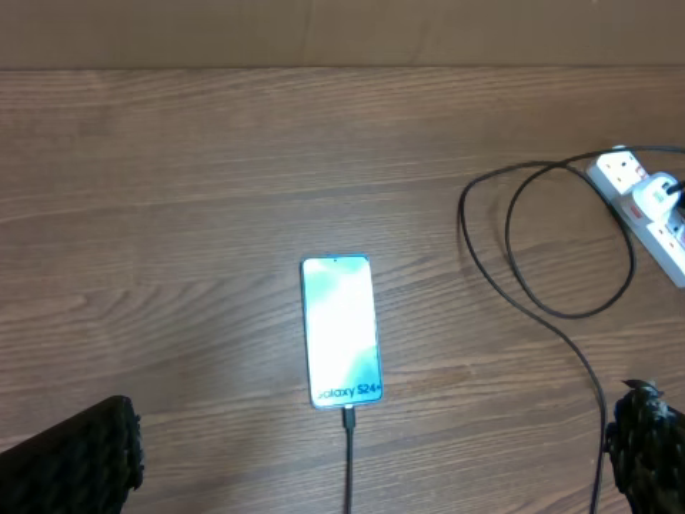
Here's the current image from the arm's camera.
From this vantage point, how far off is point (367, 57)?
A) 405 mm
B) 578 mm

B

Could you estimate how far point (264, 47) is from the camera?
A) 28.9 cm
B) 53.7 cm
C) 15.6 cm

B

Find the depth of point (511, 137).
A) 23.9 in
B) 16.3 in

A

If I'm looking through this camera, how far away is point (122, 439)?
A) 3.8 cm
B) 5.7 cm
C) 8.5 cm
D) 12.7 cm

C

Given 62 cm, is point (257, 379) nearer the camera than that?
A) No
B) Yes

B

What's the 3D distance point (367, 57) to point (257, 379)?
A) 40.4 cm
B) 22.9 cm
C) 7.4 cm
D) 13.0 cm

A

